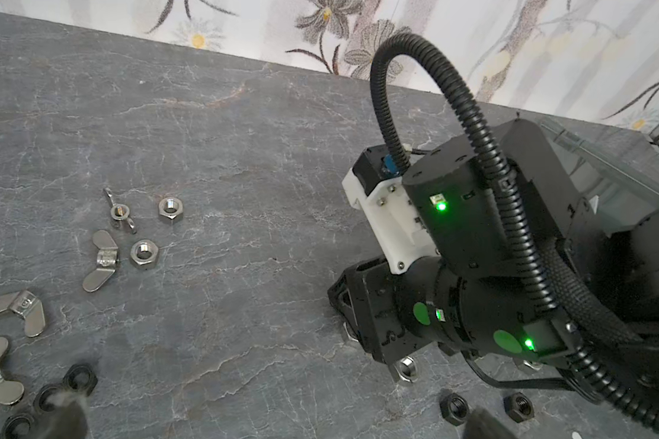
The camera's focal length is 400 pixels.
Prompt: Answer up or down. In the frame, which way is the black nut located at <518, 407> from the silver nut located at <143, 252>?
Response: down

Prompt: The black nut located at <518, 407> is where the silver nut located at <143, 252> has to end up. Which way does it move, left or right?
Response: right

